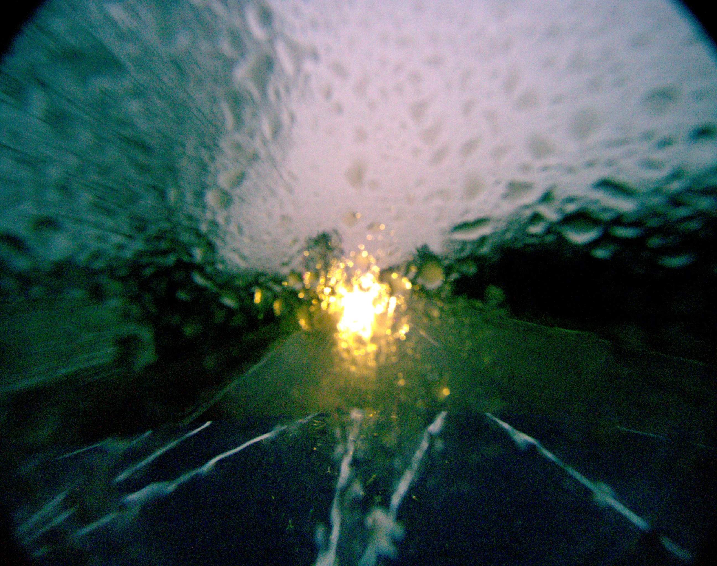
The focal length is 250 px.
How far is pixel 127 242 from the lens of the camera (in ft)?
21.6

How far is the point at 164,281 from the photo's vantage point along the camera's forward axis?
22.1ft

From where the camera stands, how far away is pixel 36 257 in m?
4.87

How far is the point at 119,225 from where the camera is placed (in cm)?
721

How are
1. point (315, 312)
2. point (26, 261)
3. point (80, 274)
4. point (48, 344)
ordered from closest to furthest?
point (26, 261)
point (80, 274)
point (315, 312)
point (48, 344)

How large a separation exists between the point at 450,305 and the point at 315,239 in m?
25.5

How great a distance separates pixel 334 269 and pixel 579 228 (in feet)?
113

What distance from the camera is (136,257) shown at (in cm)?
682

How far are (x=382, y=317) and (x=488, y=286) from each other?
12413 millimetres

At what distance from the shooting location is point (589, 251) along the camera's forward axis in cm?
1154

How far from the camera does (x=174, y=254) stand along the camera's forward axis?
25.0ft

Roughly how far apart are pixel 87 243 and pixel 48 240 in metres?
0.65

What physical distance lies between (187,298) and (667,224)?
15.7 metres

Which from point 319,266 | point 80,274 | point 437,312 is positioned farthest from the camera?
point 319,266

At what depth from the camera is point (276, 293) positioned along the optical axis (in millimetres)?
15010

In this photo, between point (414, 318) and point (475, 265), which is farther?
point (475, 265)

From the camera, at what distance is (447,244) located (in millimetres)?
41345

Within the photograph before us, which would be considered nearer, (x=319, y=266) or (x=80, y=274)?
(x=80, y=274)

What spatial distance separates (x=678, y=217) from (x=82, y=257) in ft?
56.3

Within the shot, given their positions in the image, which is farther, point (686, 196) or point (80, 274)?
point (686, 196)

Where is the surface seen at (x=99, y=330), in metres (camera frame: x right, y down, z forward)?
(-21.78, 3.77, 21.09)

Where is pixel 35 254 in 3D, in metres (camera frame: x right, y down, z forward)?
(-6.16, -0.60, 4.78)

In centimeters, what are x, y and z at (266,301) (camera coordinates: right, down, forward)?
(-455, 77, 1226)
